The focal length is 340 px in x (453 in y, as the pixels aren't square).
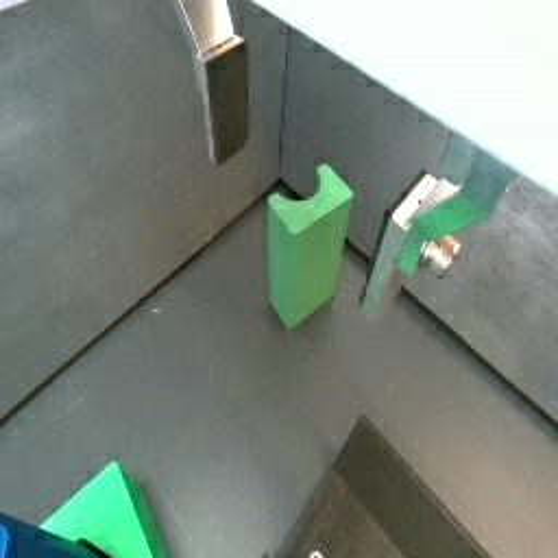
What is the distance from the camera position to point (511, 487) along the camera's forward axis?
0.261 meters

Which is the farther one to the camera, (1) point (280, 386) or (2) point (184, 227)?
(2) point (184, 227)

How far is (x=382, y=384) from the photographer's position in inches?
11.81

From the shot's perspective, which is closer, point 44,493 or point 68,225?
point 44,493

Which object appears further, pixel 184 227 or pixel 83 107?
pixel 184 227

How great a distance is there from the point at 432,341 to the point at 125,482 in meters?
0.272

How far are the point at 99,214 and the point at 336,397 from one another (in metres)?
0.246

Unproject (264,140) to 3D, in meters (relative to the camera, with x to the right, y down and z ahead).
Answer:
(-0.009, -0.123, 0.397)

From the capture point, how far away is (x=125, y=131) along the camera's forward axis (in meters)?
0.318

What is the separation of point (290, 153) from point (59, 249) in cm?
25.2

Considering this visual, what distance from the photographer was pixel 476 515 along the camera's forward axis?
25.2cm

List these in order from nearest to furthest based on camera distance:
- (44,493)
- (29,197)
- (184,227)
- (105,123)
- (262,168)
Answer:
(44,493)
(29,197)
(105,123)
(184,227)
(262,168)

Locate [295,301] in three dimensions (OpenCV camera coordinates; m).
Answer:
(0.020, 0.013, 0.297)

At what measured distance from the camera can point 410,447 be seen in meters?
0.275

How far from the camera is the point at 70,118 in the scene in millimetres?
295

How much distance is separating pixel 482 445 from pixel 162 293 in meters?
0.305

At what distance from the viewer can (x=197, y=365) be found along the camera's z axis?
0.309 metres

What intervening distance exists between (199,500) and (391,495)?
0.140m

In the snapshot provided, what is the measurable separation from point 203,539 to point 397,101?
34.3cm

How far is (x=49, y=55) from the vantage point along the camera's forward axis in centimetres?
28.6

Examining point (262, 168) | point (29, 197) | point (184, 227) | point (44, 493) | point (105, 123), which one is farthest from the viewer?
point (262, 168)

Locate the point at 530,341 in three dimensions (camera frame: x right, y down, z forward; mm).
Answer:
(216, 37, 282)

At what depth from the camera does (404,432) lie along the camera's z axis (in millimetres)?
280
